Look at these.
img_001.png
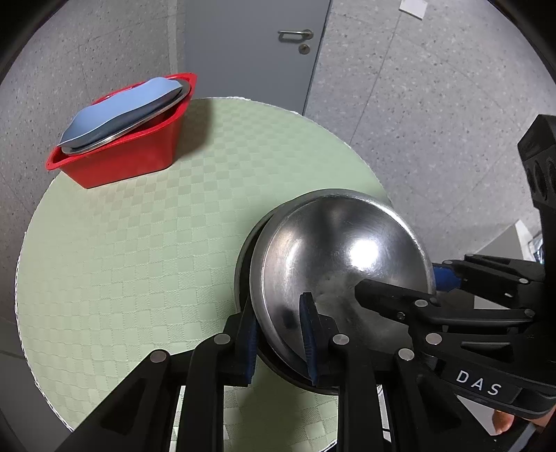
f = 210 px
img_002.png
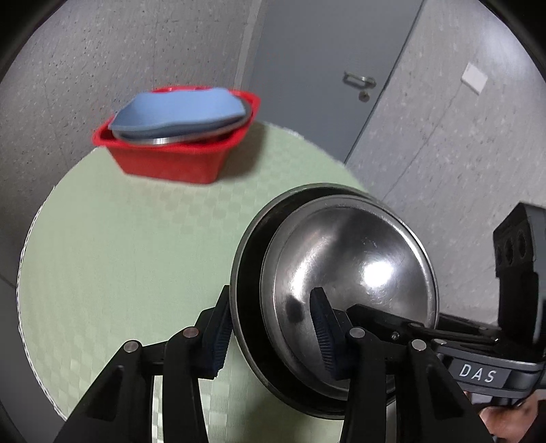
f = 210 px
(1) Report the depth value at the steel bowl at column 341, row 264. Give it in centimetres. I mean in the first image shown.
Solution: 16.0 centimeters
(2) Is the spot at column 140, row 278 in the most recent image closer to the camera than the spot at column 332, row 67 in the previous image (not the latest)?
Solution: yes
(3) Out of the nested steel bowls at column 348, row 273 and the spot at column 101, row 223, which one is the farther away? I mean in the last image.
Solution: the spot at column 101, row 223
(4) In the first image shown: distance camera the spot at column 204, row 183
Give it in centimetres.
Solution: 26.9 centimeters
